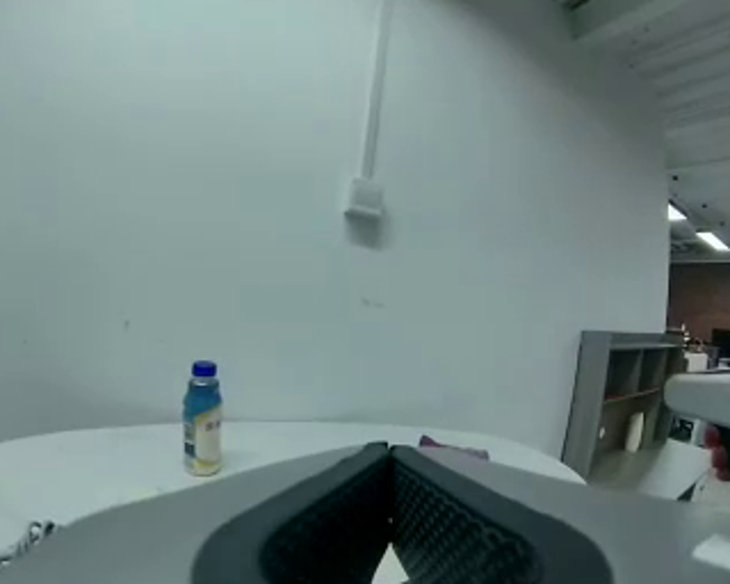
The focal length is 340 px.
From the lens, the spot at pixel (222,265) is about 0.813 m away.
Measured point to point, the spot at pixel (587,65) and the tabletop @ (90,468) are 2.370 m apart.
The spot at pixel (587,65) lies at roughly 1.354 m from the camera.
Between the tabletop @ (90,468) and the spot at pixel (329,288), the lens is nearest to the tabletop @ (90,468).
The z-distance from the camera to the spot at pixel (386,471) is 0.102 m.
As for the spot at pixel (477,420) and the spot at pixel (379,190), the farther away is the spot at pixel (477,420).
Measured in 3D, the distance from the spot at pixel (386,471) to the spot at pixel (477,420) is 1.170 m.
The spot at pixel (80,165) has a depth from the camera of 0.670 m.
